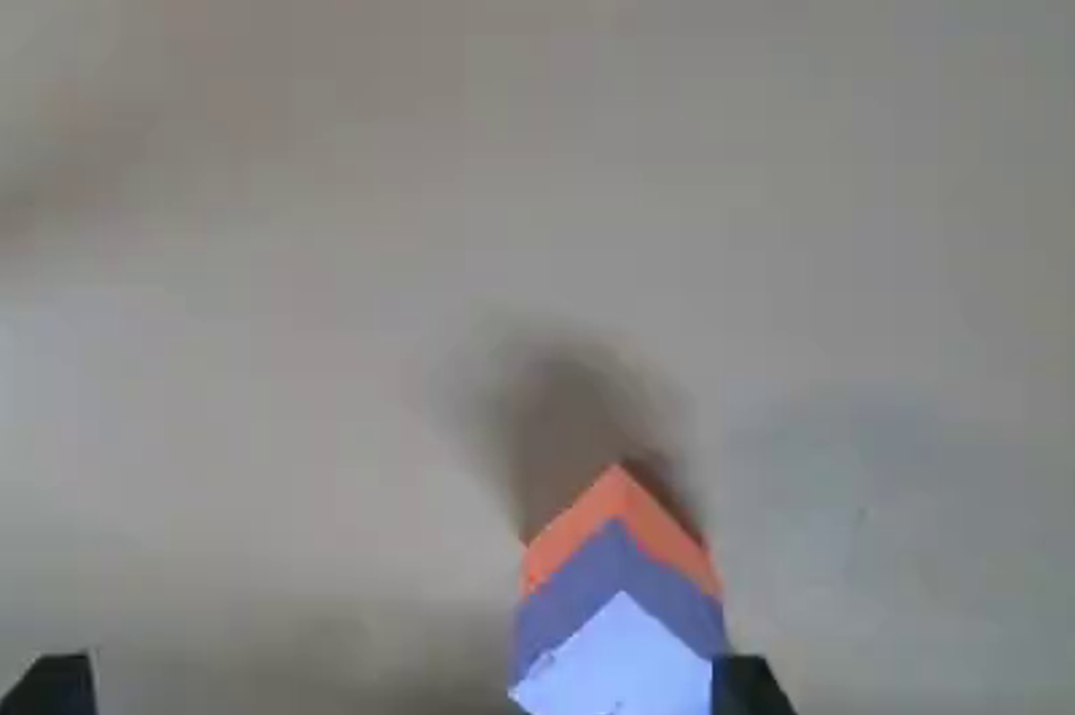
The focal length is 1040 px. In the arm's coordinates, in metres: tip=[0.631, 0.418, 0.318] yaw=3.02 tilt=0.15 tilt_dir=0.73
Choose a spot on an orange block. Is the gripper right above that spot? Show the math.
Orange block: at (616, 495)
Going straight down, the gripper lands at: (520, 262)
Gap right in the picture ≈ 0.043 m
Gap up in the picture ≈ -0.096 m
Picture right, in the arm's axes = (cos(yaw), sin(yaw)) = (cos(3.02), sin(3.02)) = (-0.993, 0.121)
Picture up, in the arm's axes = (-sin(yaw), cos(yaw)) = (-0.121, -0.993)
Move = gap right × picture right + gap up × picture up = 0.043 × (-0.993, 0.121) + (-0.096) × (-0.121, -0.993) = (-0.031, 0.101) m
New position = tip + move = (0.631, 0.418) + (-0.031, 0.101) = (0.600, 0.519) m
Distance to move = √((-0.031)² + 0.101²) = 0.106 m
Lined up (within 0.02 m)? 0.106 ≥ 0.02, so no
